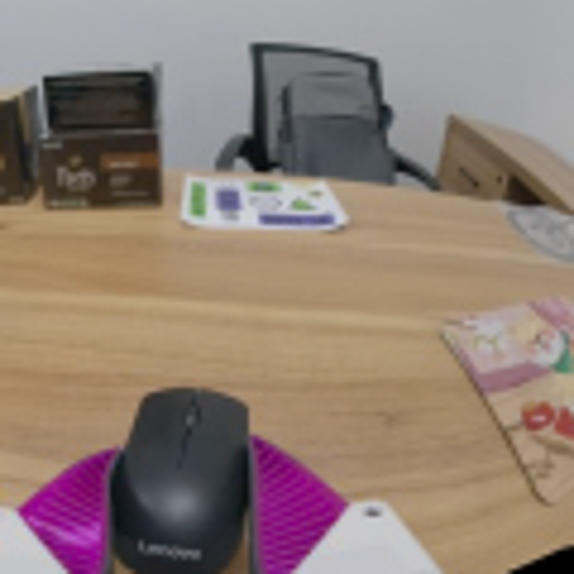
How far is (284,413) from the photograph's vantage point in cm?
27.9

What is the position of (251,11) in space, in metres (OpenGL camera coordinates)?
(-0.075, 1.023, -1.316)

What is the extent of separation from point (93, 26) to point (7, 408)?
1.575 metres

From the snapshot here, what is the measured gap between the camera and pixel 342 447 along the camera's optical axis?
0.865 feet

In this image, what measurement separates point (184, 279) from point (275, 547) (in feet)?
1.029

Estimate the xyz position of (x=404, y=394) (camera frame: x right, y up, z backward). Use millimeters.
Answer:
(93, -81, -308)

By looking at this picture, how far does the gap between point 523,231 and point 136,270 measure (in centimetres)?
58.5

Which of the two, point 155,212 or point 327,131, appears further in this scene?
point 327,131

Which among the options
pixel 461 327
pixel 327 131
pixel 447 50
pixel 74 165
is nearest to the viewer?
pixel 461 327

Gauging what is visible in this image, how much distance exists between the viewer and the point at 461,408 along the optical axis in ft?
0.995

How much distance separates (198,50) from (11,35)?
782 mm

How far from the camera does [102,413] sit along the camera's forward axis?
0.251 metres

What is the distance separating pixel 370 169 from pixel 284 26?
72.8cm

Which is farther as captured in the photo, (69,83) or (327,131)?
(327,131)

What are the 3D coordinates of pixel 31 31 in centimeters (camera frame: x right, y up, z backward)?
(-94.2, 104.1, -119.2)

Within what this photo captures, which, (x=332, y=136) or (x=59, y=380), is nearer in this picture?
(x=59, y=380)

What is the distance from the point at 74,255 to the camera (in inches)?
15.11

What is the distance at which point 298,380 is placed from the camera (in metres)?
0.305

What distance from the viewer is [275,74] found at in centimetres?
114.7

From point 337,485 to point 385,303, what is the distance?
0.643 feet

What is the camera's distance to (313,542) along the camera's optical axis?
3.55 inches

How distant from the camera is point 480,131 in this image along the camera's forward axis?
117.9 centimetres

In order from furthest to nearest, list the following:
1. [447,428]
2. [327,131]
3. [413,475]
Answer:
1. [327,131]
2. [447,428]
3. [413,475]
